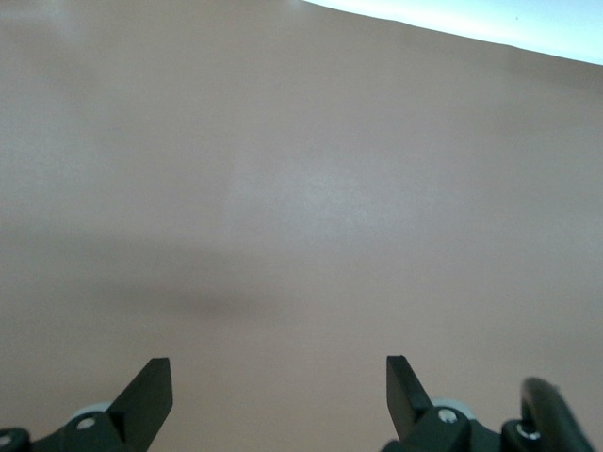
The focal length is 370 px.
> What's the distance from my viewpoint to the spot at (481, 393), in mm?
618 millimetres.
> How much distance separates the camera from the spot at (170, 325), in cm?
56.5 centimetres.
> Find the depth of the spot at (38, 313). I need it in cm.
54.3 centimetres.
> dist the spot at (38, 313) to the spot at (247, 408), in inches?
13.8 inches.
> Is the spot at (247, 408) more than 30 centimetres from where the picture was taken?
Yes.
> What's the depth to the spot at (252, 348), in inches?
22.8 inches.
